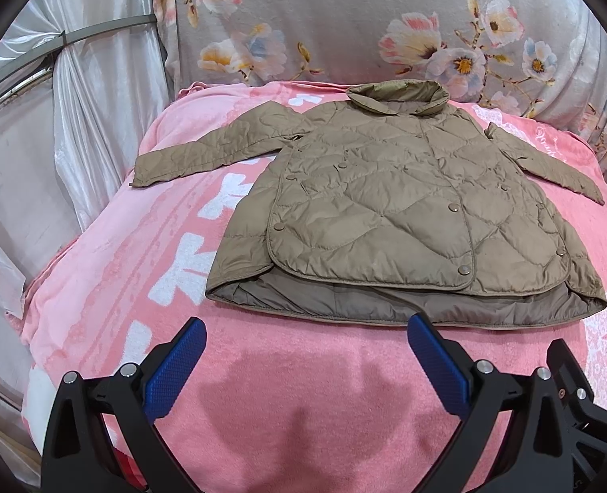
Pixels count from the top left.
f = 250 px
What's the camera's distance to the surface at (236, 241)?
It's roughly 0.281 m from the lens.
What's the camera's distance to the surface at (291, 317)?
It's roughly 0.243 m from the lens.
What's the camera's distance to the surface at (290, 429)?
It's roughly 0.170 m from the lens.
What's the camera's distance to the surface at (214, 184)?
It's roughly 0.417 m from the lens.
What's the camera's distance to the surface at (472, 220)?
It's roughly 0.246 m from the lens.
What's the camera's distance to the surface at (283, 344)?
It's roughly 0.226 m from the lens.
